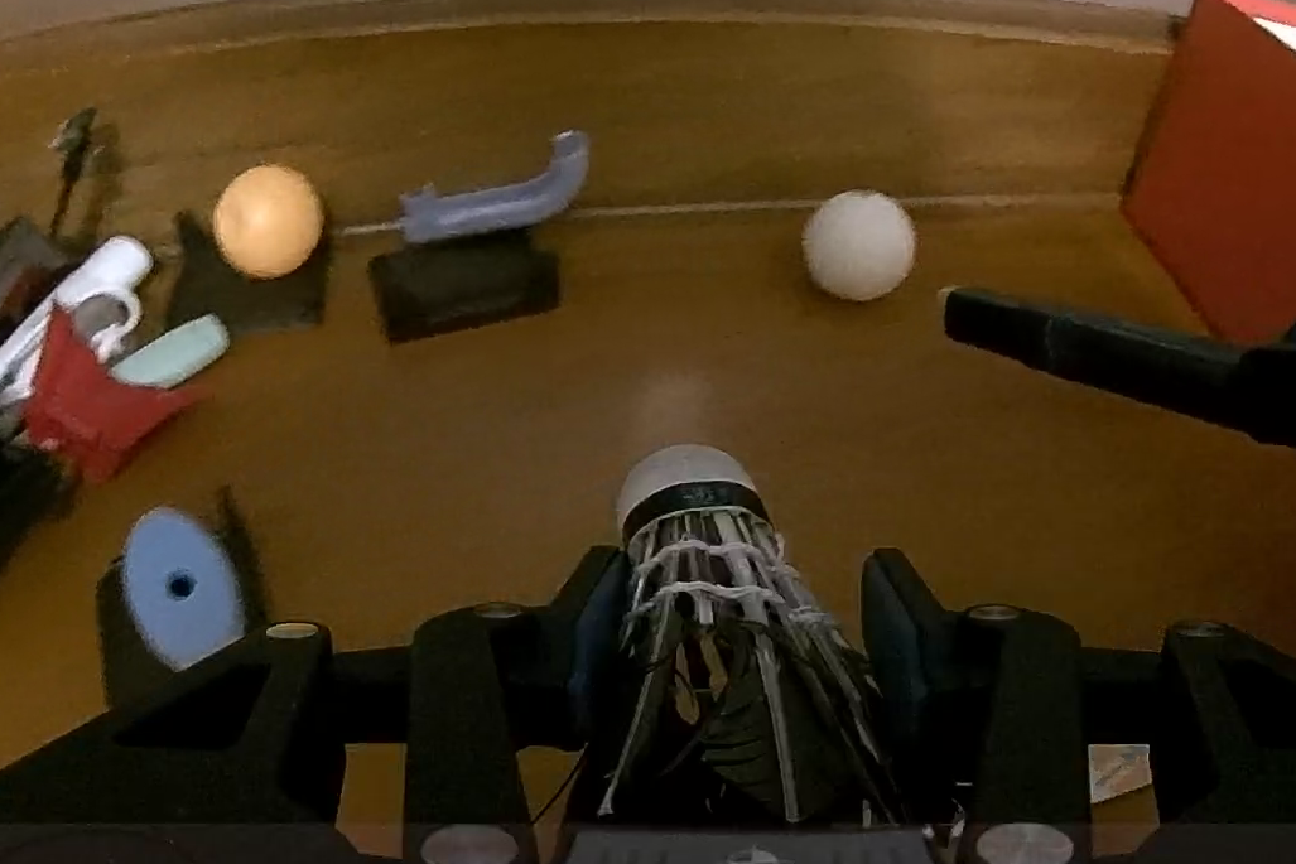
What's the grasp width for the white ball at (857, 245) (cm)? 4.1
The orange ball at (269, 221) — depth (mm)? 293
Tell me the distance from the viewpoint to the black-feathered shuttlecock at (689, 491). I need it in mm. 156
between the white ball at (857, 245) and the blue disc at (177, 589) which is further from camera white ball
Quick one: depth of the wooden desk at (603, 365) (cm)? 31.0
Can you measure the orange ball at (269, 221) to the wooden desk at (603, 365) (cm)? 12.8
